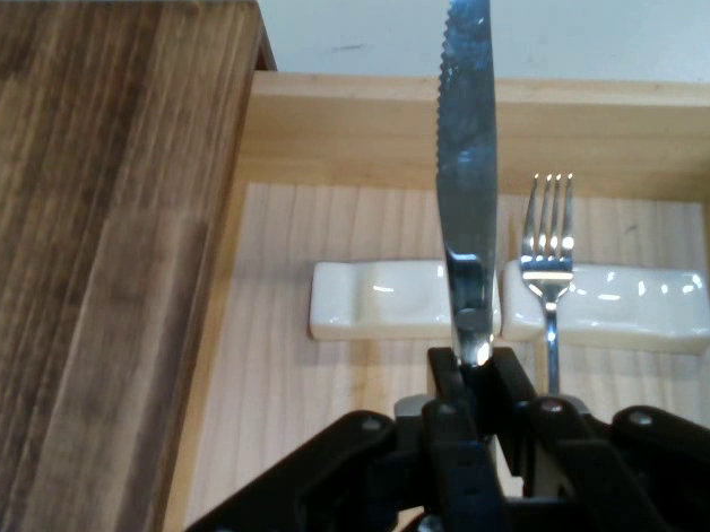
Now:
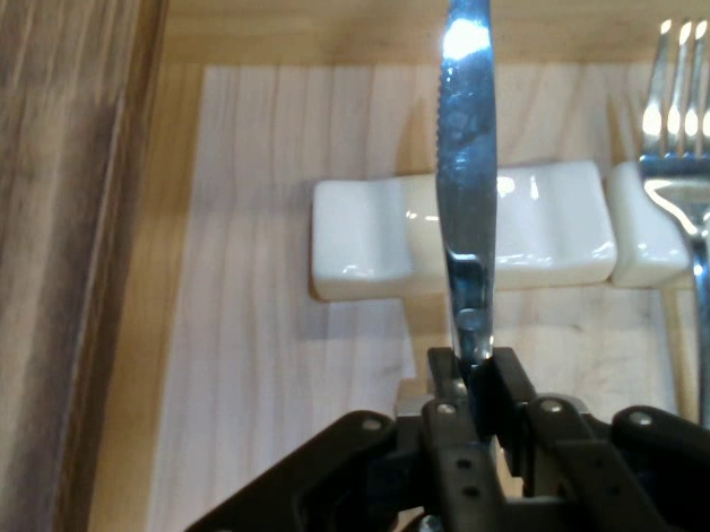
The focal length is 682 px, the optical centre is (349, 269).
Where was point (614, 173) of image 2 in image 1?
[506, 267]
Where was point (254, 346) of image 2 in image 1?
[270, 368]
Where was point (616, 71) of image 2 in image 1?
[517, 200]
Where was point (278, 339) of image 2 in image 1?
[285, 364]
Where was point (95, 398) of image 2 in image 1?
[190, 375]
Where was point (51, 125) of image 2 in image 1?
[173, 231]
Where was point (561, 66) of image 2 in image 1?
hidden
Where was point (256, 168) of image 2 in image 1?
[277, 252]
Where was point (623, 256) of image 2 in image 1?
[506, 320]
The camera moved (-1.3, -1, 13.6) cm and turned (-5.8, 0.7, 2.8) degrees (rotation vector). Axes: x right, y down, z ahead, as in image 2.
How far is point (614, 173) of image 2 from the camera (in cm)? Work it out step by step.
In image 1: (506, 267)
Lens distortion: small
Corrected for the turn = (506, 267) rotated by (5.8, -0.7, -2.8) degrees = (496, 190)
Shift in x = 496 - 614 = -118 px
Pixels from centre = 496 - 349 = 147 px
Depth = (focal length * move right - pixels from centre * move ahead) / shift = (682 * (-1.3) - 147 * 13.6) / (-118) = (-886.6 - 1999.2) / (-118) = -2885.8 / (-118) = 24.5 cm
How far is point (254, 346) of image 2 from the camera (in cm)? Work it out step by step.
In image 1: (270, 368)
Lens distortion: small
Corrected for the turn = (270, 368) rotated by (5.8, -0.7, -2.8) degrees = (266, 302)
Shift in y = 302 - 346 = -44 px
Pixels from centre = 302 - 269 = 33 px
Depth = (focal length * move down - pixels from centre * move ahead) / shift = (682 * (-1) - 33 * 13.6) / (-44) = (-682 - 448.8) / (-44) = -1130.8 / (-44) = 25.7 cm
